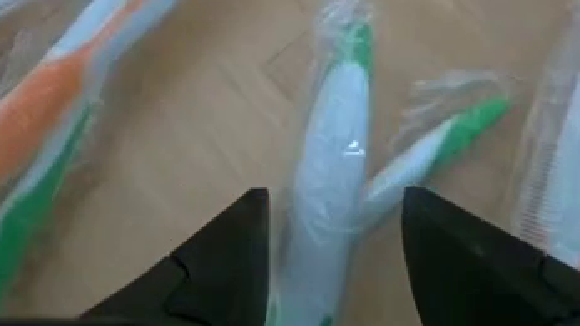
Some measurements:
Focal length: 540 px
Prompt: In the tool frame, what's the up-or-down component of the offset to the green-and-white brush @ (321,189) from the tool axis? Use cm.
Response: up by 0.3 cm

Prompt: How much distance separates the camera from the green-and-white brush @ (321,189)? Use cm.
Response: approximately 11.0 cm

